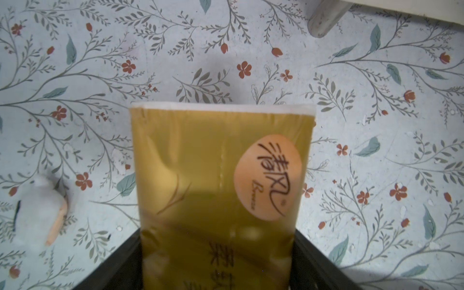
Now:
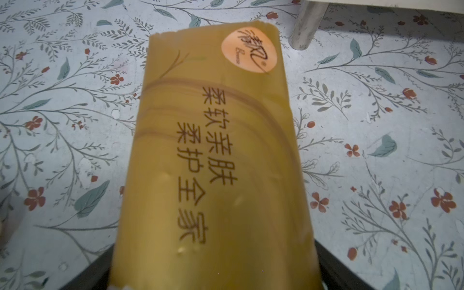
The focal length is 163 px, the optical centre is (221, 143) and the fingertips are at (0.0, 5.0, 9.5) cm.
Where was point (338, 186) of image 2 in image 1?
[323, 179]
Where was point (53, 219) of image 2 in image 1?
[102, 197]
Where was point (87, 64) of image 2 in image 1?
[93, 45]
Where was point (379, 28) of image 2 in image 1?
[407, 13]
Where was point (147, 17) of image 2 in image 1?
out of view
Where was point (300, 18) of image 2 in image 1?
[324, 7]
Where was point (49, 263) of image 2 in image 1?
[109, 226]
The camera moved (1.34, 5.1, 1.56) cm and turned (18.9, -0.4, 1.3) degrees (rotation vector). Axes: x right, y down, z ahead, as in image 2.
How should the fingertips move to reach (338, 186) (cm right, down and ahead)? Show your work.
In image 1: (323, 179)
Lens distortion: small
Without the rotation = (323, 179) rotated by (-18.9, 0.4, -1.3) degrees = (341, 240)
Parallax in y = 240 - 186 = 54 px
Pixels from centre = 240 - 143 = 97 px
Depth = (focal length * move down - pixels from centre * move ahead) / parallax = (163 * 5.1 - 97 * 1.56) / 54 = (831.3 - 151.32) / 54 = 679.98 / 54 = 12.6 cm
Right of the camera ≈ 9.2 cm
Down from the camera ≈ 3.1 cm
Offset = (right, down, depth) - fingertips = (9.2, 3.1, 12.6) - (0.0, 5.0, 9.5) = (9.2, -1.9, 3.1) cm
Is that point where the fingertips would close? no
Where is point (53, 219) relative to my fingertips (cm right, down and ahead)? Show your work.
In image 1: (102, 197)
Lens distortion: small
Without the rotation = (102, 197) rotated by (-18.9, 0.4, -1.3) degrees = (83, 270)
Parallax in y = 270 - 219 = 51 px
Pixels from centre = 270 - 143 = 127 px
Depth = (focal length * move down - pixels from centre * move ahead) / parallax = (163 * 5.1 - 127 * 1.56) / 51 = (831.3 - 198.12) / 51 = 633.18 / 51 = 12.4 cm
Right of the camera ≈ -12.8 cm
Down from the camera ≈ 5.5 cm
Offset = (right, down, depth) - fingertips = (-12.8, 5.5, 12.4) - (0.0, 5.0, 9.5) = (-12.8, 0.5, 2.9) cm
Is that point where the fingertips would close? no
